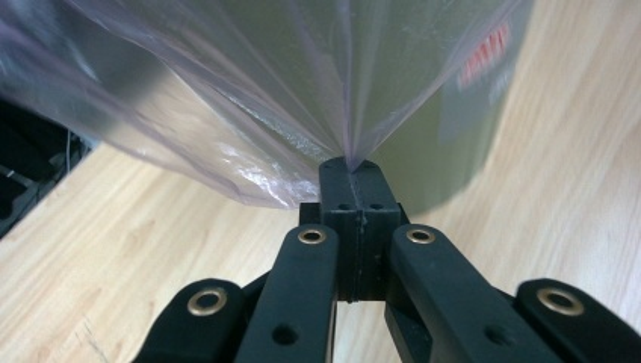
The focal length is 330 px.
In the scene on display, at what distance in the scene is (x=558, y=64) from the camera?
0.235m

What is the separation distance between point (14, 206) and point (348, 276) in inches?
84.47

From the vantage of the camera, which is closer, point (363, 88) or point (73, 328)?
point (363, 88)

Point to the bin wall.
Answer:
[445,114]

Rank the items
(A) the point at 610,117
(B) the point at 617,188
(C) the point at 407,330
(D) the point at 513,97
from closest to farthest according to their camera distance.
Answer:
(C) the point at 407,330 < (B) the point at 617,188 < (A) the point at 610,117 < (D) the point at 513,97

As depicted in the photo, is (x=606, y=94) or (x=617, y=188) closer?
(x=617, y=188)

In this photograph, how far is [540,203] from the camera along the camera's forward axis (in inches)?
7.33

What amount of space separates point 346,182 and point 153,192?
10.53 inches

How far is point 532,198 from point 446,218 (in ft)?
0.161

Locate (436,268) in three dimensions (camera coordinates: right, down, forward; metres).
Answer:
(0.023, 0.017, 0.065)

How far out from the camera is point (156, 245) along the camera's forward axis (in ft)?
0.885

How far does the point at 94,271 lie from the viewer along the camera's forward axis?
278mm

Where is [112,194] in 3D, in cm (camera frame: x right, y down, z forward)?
(-21.0, 1.3, 32.9)

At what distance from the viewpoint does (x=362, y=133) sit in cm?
11.8

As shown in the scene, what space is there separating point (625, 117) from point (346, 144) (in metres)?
0.193

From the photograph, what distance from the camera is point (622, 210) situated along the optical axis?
17.1 centimetres

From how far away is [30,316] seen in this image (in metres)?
0.274

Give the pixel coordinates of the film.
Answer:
(250, 97)

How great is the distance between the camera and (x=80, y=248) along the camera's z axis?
0.301 m
